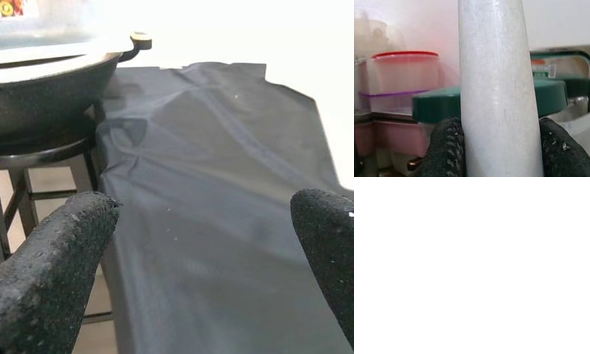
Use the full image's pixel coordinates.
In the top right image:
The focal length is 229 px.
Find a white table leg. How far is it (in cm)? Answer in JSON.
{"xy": [499, 94], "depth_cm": 8.2}
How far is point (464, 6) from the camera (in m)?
0.095
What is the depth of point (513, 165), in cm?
7.4
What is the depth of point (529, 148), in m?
0.078
